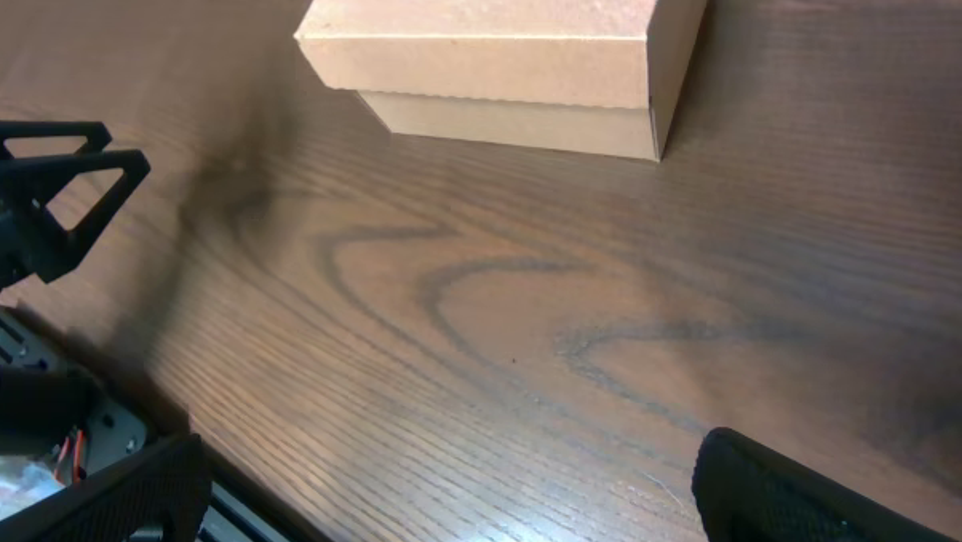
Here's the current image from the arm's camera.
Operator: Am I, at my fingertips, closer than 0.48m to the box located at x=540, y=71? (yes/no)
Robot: yes
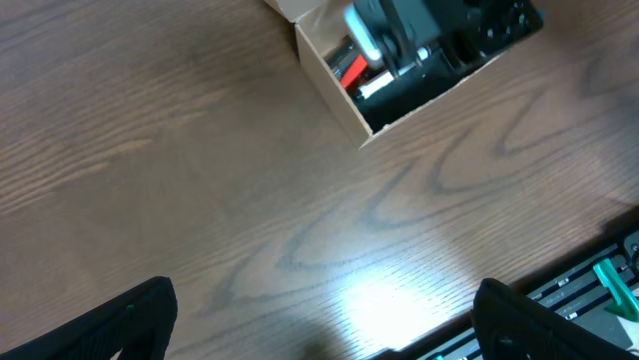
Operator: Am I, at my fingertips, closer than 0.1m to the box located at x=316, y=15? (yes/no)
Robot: no
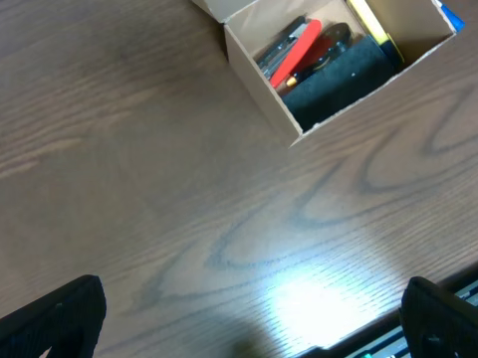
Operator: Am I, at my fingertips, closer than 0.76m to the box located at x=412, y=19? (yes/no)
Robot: yes
